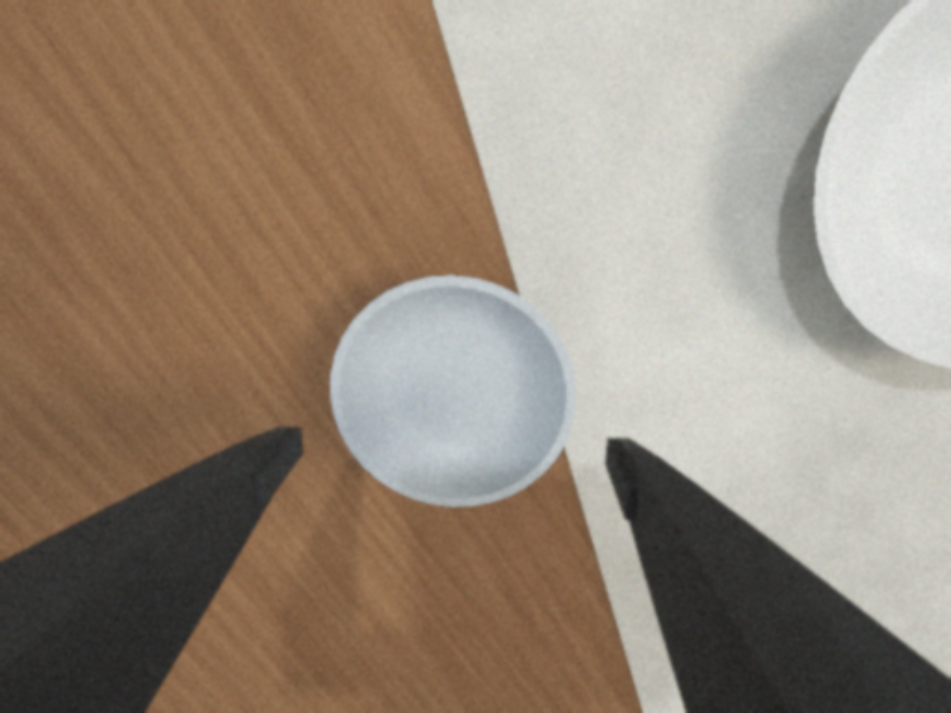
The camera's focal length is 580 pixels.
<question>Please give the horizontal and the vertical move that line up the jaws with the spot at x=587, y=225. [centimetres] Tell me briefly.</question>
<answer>3.8 cm to the right and 4.7 cm up.</answer>
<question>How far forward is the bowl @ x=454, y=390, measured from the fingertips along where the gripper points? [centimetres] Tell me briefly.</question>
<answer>The bowl @ x=454, y=390 is 5.5 cm ahead.</answer>
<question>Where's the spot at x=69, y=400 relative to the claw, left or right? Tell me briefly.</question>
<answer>That's left.</answer>
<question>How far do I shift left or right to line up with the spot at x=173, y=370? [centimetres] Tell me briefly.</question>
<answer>That's 10.4 cm to the left.</answer>
